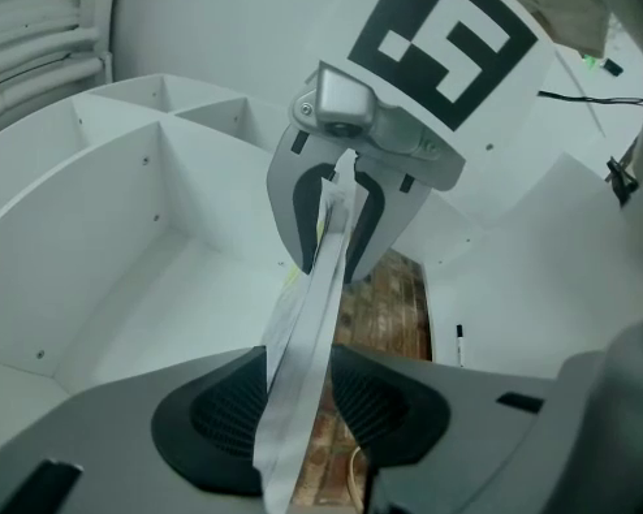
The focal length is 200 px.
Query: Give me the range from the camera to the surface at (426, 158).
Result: approx. 9.1 cm
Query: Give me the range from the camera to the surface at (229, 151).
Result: approx. 23.4 cm
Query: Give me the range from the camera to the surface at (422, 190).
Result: approx. 10.9 cm
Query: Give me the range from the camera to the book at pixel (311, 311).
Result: approx. 13.5 cm
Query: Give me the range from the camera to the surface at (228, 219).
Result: approx. 32.0 cm
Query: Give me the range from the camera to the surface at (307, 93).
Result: approx. 8.2 cm
